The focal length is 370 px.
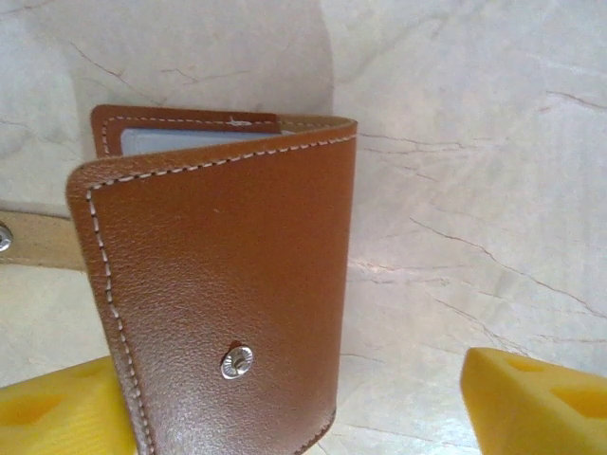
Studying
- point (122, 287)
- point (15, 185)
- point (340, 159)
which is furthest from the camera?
point (15, 185)

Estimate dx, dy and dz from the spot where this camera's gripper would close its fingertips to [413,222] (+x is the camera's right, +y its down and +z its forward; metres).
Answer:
(0.036, -0.037, 0.030)

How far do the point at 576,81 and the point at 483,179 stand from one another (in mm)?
35

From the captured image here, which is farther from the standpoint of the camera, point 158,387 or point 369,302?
point 369,302

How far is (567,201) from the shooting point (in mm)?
116

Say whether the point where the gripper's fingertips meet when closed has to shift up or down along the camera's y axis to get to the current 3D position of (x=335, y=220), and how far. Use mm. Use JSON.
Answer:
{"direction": "up", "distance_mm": 37}

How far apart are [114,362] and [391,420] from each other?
0.131 metres

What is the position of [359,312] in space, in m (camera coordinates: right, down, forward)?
(0.023, 0.031, 0.138)

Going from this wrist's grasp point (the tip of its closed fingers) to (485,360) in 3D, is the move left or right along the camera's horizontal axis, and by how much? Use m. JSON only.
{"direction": "right", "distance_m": 0.040}

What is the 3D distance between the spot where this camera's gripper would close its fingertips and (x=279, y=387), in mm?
8

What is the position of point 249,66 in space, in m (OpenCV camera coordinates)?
(-0.014, -0.048, 0.109)

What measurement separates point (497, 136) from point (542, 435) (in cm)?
8.0

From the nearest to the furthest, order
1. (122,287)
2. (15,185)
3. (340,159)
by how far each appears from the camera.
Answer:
1. (122,287)
2. (340,159)
3. (15,185)

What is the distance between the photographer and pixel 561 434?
5.9 centimetres

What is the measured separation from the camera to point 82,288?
14.6 centimetres

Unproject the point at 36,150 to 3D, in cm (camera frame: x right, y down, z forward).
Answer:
(-8.9, -2.7, 12.6)

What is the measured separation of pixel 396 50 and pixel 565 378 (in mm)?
89

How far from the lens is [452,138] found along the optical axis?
112mm

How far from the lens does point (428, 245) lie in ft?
0.412

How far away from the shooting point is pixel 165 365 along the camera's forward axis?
0.231 feet

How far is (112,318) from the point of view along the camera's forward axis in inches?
2.47

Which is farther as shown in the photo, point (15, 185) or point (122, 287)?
point (15, 185)

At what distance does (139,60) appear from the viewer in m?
0.111

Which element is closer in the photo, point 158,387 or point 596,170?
point 158,387

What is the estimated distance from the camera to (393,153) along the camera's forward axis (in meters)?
0.115

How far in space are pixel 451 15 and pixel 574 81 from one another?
3.9cm
